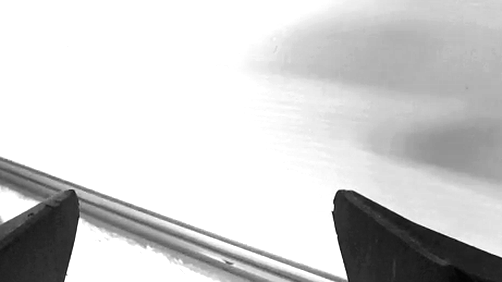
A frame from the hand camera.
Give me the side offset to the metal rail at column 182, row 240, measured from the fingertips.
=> Left by 0.6 inches
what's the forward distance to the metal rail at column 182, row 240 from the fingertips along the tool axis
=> 2.2 inches
